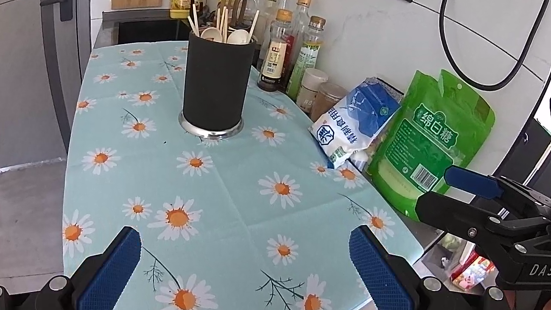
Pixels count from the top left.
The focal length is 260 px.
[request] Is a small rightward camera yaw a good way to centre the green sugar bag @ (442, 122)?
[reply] yes
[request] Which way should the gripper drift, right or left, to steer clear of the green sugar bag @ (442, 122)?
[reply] left
